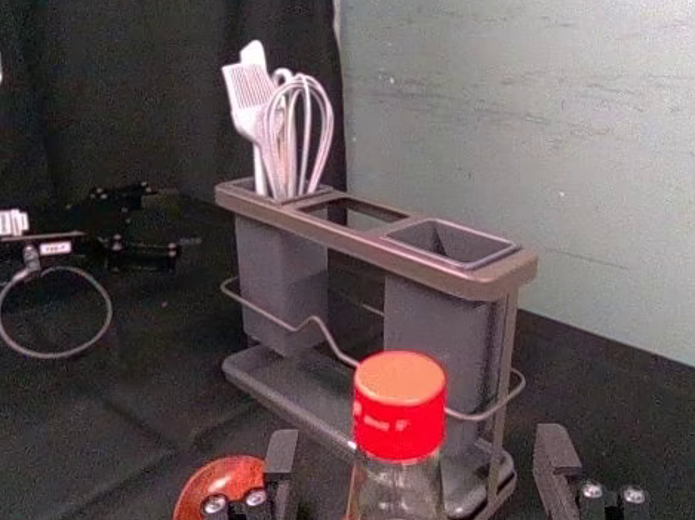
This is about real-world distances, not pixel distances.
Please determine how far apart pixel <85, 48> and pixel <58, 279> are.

37.9cm.

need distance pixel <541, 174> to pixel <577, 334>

35.8cm.

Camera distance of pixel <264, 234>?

41.0cm.

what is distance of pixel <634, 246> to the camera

78.7cm.

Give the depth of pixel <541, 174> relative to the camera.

84.5cm.

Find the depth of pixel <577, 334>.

55.4cm.

